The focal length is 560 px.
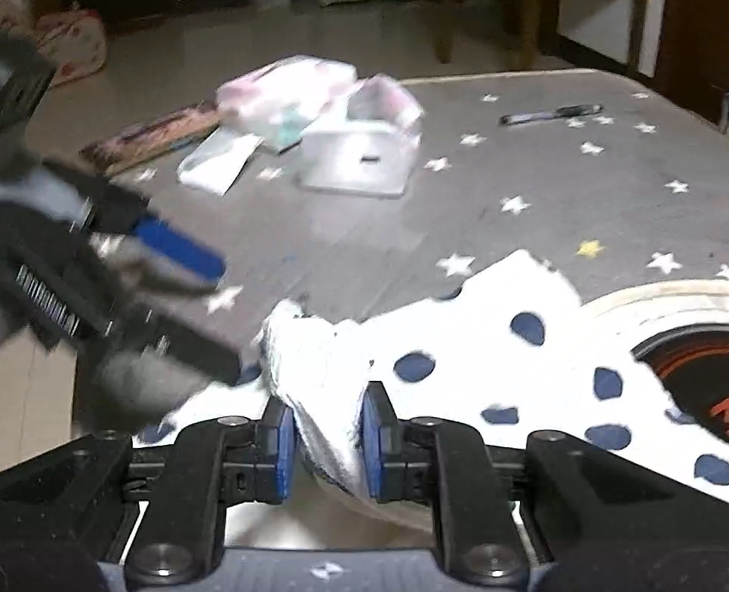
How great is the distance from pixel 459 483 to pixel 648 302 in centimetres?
33.3

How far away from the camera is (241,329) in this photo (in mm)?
332

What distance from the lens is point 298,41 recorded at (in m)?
3.347

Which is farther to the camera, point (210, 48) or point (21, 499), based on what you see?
point (210, 48)

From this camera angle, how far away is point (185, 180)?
477mm

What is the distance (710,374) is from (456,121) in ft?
1.248

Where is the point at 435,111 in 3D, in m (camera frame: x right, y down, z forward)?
(0.081, -0.203, 0.598)

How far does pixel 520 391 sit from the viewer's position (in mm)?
257

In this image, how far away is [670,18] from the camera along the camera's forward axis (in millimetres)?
2225

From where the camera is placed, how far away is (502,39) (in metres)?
3.318

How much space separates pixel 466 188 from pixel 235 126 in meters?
0.233

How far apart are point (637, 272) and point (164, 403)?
1.074 feet

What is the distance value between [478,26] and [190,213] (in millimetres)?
3745

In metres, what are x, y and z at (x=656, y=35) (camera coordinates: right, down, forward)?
(1.500, -1.275, 2.331)

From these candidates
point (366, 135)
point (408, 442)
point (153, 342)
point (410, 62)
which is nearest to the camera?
point (408, 442)

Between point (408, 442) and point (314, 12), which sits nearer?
point (408, 442)

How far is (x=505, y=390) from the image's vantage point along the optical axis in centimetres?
25.7

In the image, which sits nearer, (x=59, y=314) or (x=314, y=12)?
(x=59, y=314)

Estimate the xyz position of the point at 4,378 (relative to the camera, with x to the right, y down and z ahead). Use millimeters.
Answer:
(-861, 212, 1146)

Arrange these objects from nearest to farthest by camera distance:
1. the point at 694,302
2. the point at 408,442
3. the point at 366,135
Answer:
the point at 408,442
the point at 694,302
the point at 366,135

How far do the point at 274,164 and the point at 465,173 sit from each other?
0.569 feet

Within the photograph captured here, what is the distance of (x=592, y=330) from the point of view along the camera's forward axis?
0.284 m

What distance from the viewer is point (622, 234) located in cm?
41.3
